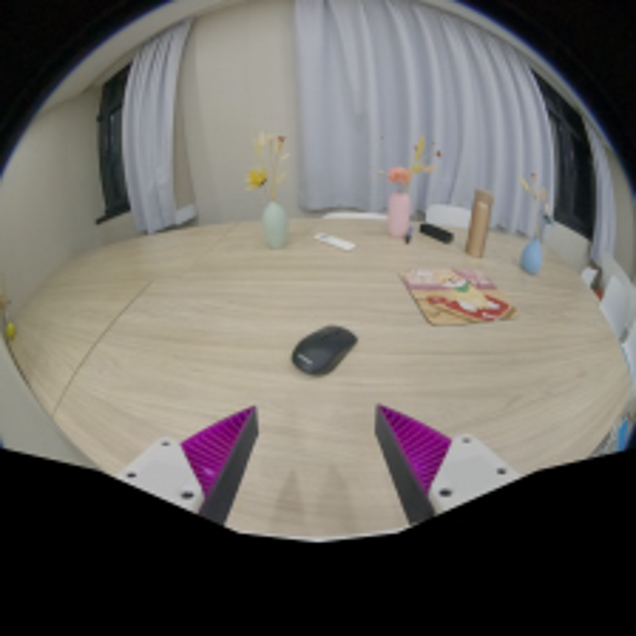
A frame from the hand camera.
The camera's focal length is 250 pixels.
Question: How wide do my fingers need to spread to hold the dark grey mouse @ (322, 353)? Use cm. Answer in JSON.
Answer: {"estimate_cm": 5.7}

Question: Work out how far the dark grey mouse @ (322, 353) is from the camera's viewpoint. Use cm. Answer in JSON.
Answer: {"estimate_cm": 33.9}

